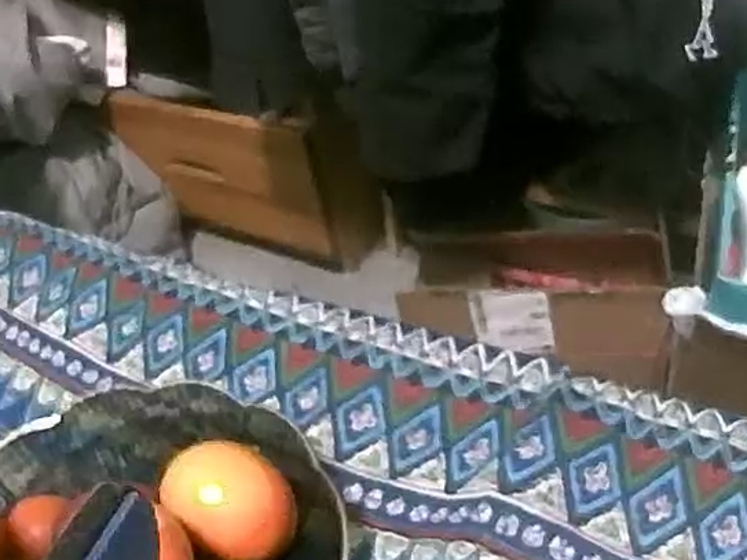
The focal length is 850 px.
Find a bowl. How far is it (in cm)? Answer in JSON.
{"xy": [125, 438], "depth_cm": 44.5}
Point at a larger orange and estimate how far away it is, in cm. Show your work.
Pixel: (224, 493)
Endpoints: (183, 451), (282, 551)
Apparent size = √((282 − 183)² + (551 − 451)²) = 141 px
Actual size ≈ 6.7 cm
Depth = focal length × actual size / apparent size = 850 × 6.7 / 141 = 40.4 cm
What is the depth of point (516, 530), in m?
0.382
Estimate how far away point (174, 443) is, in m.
0.444
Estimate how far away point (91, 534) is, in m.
0.095
